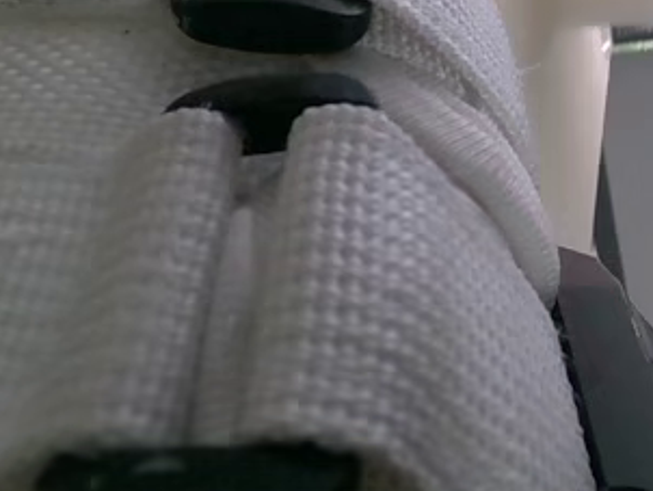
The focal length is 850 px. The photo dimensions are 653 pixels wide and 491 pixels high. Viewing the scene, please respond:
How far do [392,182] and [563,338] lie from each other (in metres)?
0.021

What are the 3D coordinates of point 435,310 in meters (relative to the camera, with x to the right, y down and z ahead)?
(0.007, 0.004, 0.055)

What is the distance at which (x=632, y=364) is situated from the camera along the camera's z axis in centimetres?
6.4

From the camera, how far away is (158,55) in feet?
0.223

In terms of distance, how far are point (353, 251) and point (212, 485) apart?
0.017 m

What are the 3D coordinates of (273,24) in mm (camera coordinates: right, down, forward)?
(-4, -17, 65)

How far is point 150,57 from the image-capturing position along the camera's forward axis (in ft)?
0.222

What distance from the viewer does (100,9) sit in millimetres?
68

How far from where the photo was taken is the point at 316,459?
54 millimetres

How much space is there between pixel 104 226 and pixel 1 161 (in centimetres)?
1.0

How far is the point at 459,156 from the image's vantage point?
0.064 metres

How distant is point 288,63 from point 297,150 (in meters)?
0.012

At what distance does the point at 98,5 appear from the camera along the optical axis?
0.068 m

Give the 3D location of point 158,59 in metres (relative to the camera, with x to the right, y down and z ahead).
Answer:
(-0.013, -0.015, 0.068)

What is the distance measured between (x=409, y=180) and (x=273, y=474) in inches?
0.84

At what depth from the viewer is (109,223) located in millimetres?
59

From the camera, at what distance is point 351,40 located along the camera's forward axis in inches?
2.57
